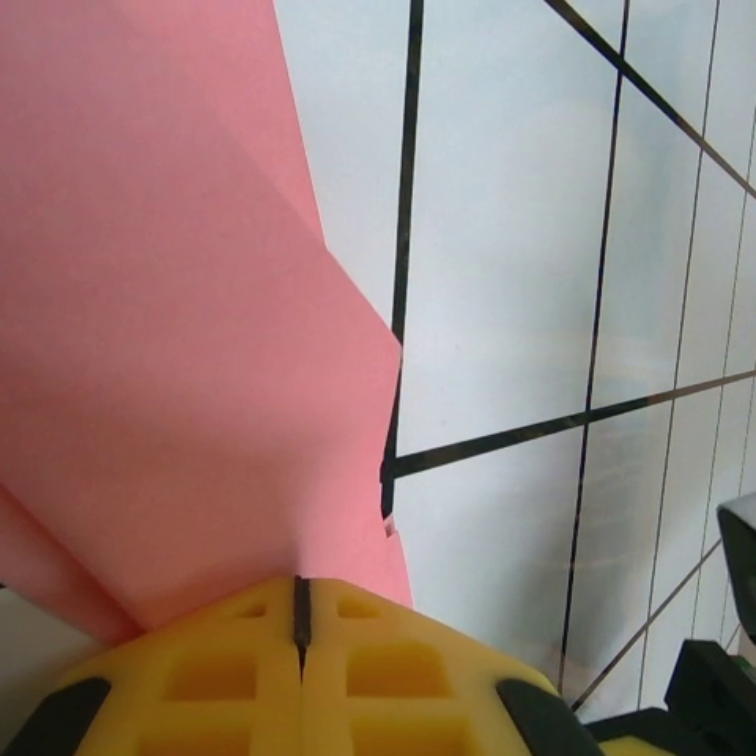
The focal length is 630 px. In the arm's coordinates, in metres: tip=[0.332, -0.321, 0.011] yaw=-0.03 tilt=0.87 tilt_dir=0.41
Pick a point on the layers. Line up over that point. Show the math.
Layers: pixel (107, 315)
Spot straight below the gripper: (283, 599)
Offset right in the picture ≈ -0.029 m
Offset up in the picture ≈ 0.044 m
Picture right, in the arm's axes = (cos(yaw), sin(yaw)) = (cos(-0.03), sin(-0.03)) = (1.000, -0.030)
Picture up, in the arm's axes = (-sin(yaw), cos(yaw)) = (0.030, 1.000)
Move = offset right × picture right + offset up × picture up = -0.029 × (1.000, -0.030) + 0.044 × (0.030, 1.000) = (-0.028, 0.045) m
Goal = tip + move = (0.332, -0.321) + (-0.028, 0.045) = (0.304, -0.276) m
Length of the move = √((-0.028)² + 0.045²) = 0.053 m
Lined up before moving (within 0.02 m)? 0.053 ≥ 0.02, so no
